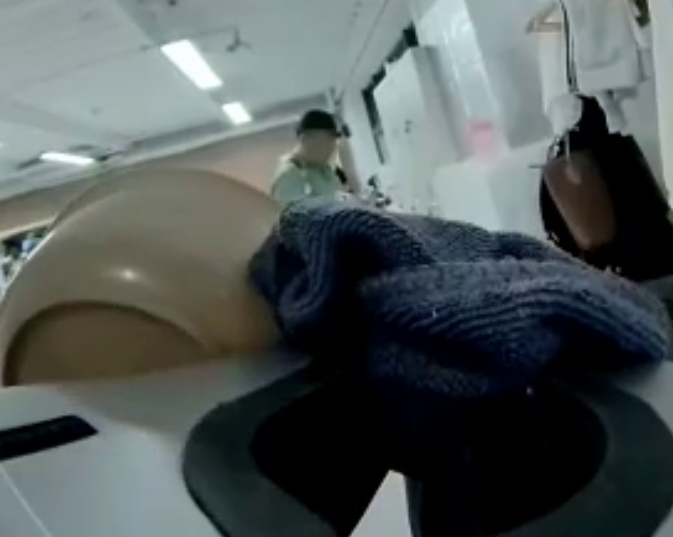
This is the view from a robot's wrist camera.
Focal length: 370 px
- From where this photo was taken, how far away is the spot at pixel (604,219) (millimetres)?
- 843 mm
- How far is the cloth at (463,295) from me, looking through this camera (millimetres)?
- 83 mm
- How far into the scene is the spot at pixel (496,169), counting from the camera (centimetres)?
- 106.8 cm
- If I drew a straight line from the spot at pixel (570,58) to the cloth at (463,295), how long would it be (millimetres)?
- 949 mm
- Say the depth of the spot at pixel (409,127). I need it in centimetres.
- 169.4 cm
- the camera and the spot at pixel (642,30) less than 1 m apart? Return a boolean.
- True
